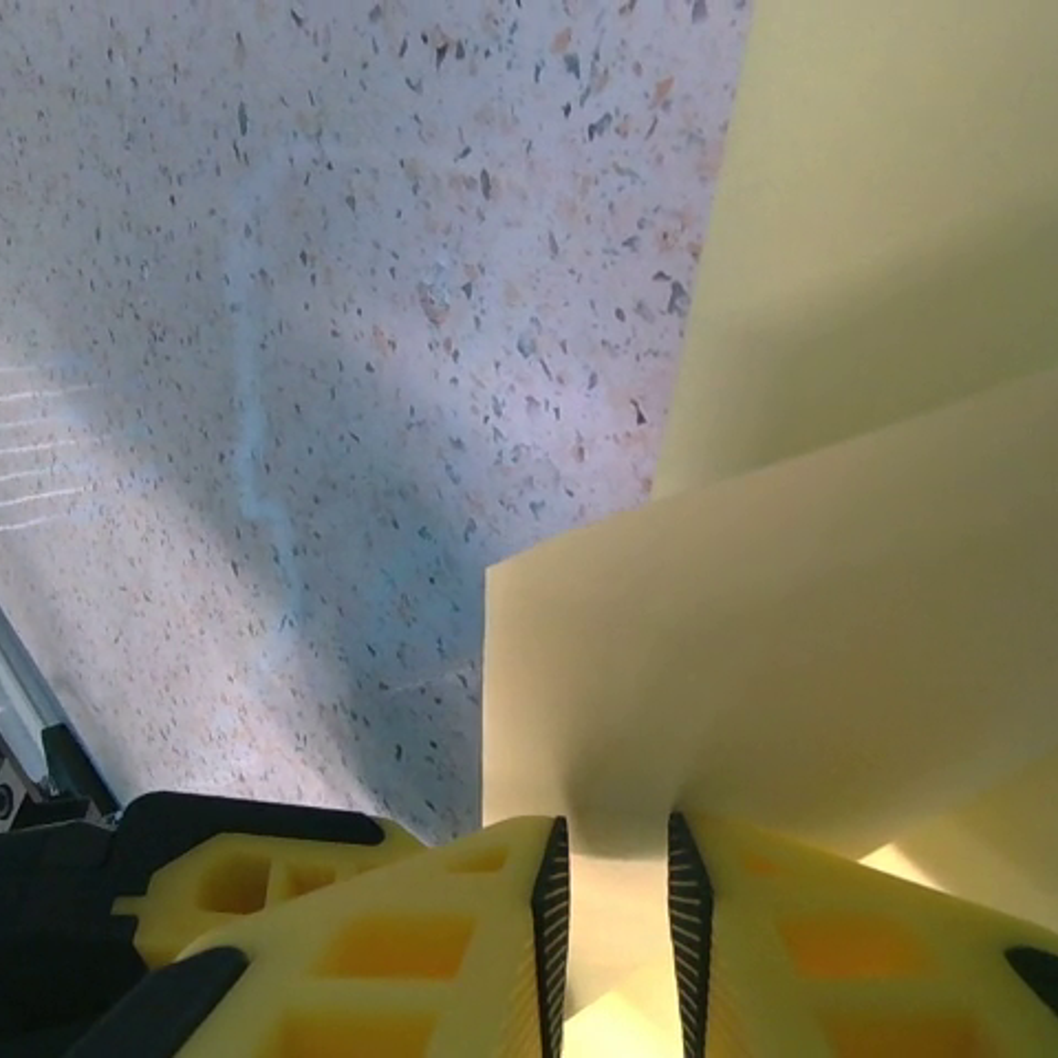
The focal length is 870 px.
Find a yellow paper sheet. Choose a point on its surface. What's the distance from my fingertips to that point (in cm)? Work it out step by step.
Where the fingertips would meet: at (620, 858), depth ≈ 9.3 cm
Yellow paper sheet: at (821, 644), depth ≈ 8.5 cm
Ahead = object depth - fingertip depth = 8.5 - 9.3 = -0.8 cm
Right of the fingertips ≈ 2.0 cm
Down from the fingertips ≈ -2.4 cm
Distance = √(ahead² + right² + down²) = √((-0.8)² + 2.0² + (-2.4)²) = 3.2 cm
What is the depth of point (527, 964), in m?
0.07
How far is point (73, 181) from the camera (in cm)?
23.0
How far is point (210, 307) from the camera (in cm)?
18.8
